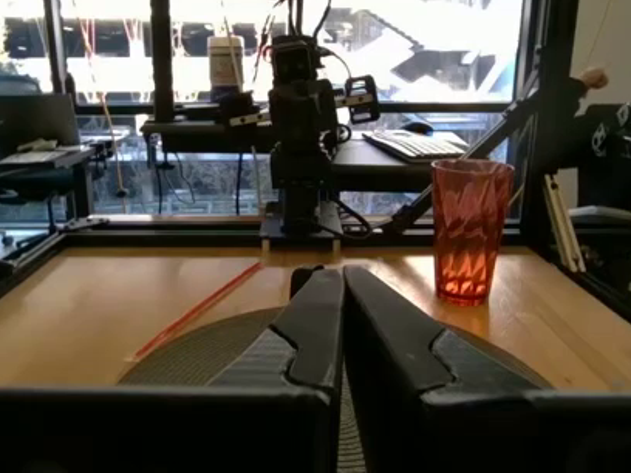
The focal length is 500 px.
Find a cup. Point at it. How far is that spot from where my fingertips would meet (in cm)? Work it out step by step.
Where the fingertips would meet: at (341, 287), depth ≈ 11.0 cm
Cup: at (470, 181), depth ≈ 55.8 cm
Forward = object depth − fingertip depth = 55.8 − 11.0 = 44.8 cm
Right of the fingertips ≈ 18.6 cm
Down from the fingertips ≈ -3.9 cm
Distance = √(forward² + right² + down²) = √(44.8² + 18.6² + (-3.9)²) = 48.7 cm
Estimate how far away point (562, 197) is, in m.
0.74
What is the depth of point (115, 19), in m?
3.10
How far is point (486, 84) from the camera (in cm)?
322.0
